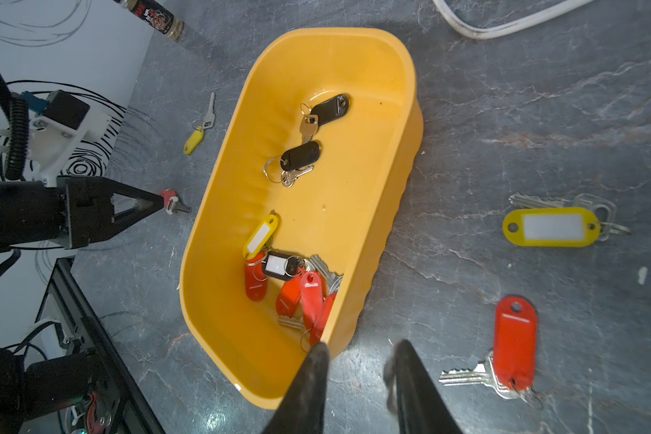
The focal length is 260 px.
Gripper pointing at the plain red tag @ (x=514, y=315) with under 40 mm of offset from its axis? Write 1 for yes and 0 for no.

0

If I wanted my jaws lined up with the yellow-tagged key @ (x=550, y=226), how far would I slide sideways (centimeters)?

11.5 cm right or so.

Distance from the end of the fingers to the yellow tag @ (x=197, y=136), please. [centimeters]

Approximately 39.0 cm.

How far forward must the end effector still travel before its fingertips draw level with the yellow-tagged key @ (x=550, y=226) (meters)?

It's 0.075 m.

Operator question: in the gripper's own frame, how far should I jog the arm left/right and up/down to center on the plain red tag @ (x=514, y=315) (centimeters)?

Go 9.3 cm right and 4.6 cm down.

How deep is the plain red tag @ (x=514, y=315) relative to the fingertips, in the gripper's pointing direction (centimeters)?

5.3 cm along the approach axis.

